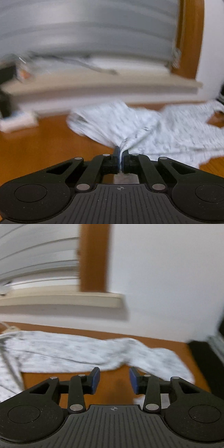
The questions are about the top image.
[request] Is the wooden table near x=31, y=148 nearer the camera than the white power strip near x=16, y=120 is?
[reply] Yes
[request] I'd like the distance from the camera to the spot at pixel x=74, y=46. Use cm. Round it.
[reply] Roughly 40 centimetres
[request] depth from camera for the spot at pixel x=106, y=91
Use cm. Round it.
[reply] Roughly 43 centimetres
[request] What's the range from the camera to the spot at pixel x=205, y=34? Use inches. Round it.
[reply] Roughly 17 inches
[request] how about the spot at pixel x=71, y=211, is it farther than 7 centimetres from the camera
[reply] No
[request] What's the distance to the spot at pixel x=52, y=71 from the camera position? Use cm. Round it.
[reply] Roughly 38 centimetres
